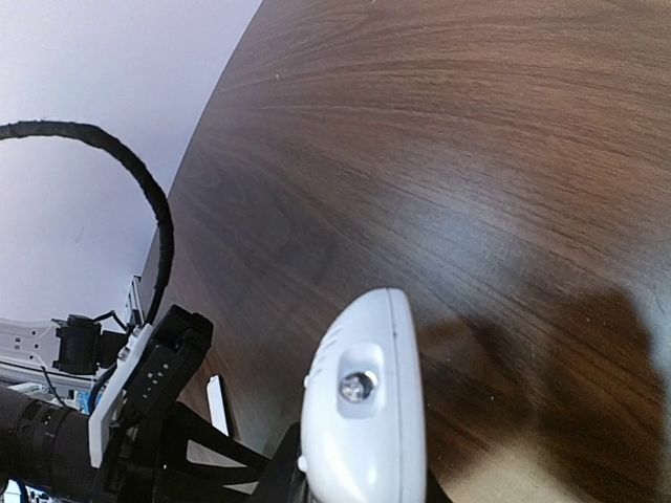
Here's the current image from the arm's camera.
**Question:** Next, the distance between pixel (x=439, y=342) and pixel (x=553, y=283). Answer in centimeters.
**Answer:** My estimate is 5.5 centimeters.

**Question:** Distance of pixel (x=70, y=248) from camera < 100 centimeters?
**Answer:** yes

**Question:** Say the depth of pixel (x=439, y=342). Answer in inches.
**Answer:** I'd estimate 5.9 inches.

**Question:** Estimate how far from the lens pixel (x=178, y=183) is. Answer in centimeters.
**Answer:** 55.1 centimeters or so.

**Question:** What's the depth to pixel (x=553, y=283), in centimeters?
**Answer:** The depth is 11.9 centimeters.

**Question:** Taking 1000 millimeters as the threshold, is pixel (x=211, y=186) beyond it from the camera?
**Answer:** no

